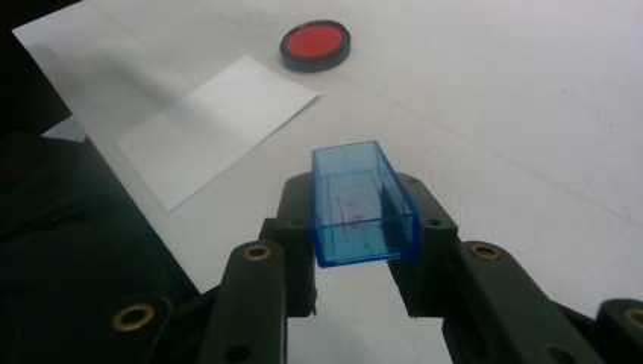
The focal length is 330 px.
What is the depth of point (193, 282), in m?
0.203
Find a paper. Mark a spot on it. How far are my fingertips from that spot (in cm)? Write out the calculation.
Where the fingertips would meet: at (346, 200), depth ≈ 11.2 cm
Paper: at (188, 143), depth ≈ 27.4 cm
Ahead = object depth − fingertip depth = 27.4 − 11.2 = 16.2 cm
Right of the fingertips ≈ -11.9 cm
Down from the fingertips ≈ -3.8 cm
Distance = √(ahead² + right² + down²) = √(16.2² + (-11.9)² + (-3.8)²) = 20.5 cm
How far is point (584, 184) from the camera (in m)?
0.202
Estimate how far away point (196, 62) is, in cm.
34.6
